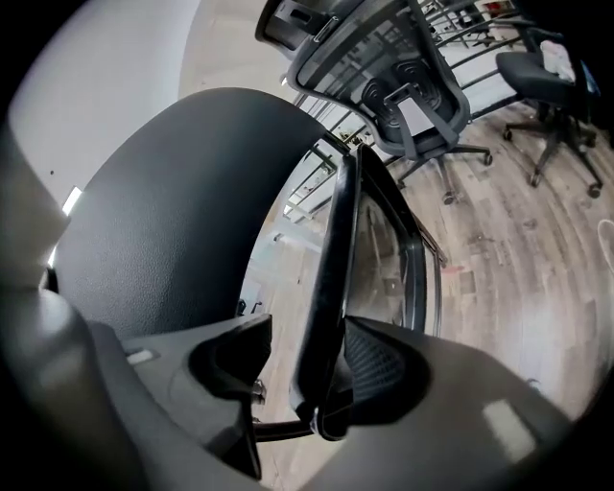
Query: Give the depth of point [410, 156] relative to the camera. Give it in centimeters.
Result: 53.8 cm
Query: Give the depth of point [310, 175] relative to the camera. Give it in centimeters.
Result: 169.6 cm
Query: Give the depth of point [410, 187] relative to the camera. Give it in centimeters.
Result: 89.7 cm
